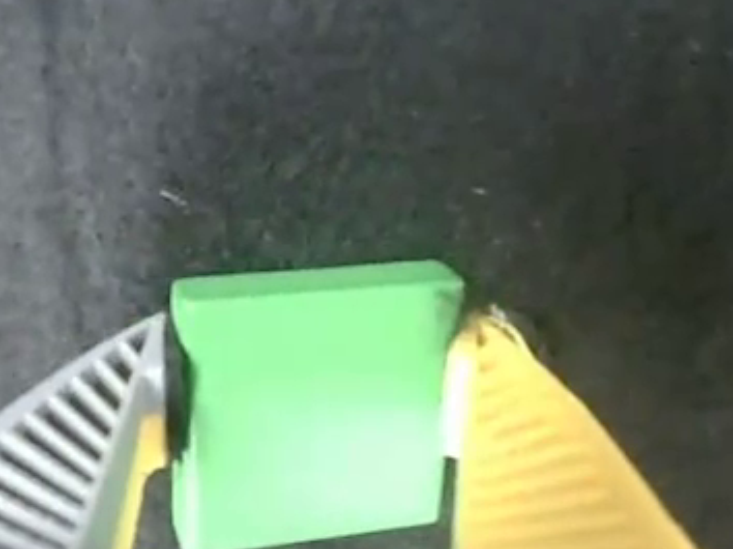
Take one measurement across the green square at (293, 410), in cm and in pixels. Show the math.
Real size ~ 3.5 cm
Edges: (179, 417), (441, 401)
Size in the image = sqrt((441 - 179)**2 + (417 - 401)**2) = 262 px
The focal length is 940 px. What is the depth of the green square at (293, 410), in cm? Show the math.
Depth = focal length * real size / size in the image = 940 * 3.5 / 262 = 12.6 cm
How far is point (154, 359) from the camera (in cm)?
11.3
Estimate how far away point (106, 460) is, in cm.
9.8
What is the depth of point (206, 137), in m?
0.132
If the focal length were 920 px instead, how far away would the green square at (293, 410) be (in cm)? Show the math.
Depth = focal length * real size / size in the image = 920 * 3.5 / 262 = 12.3 cm
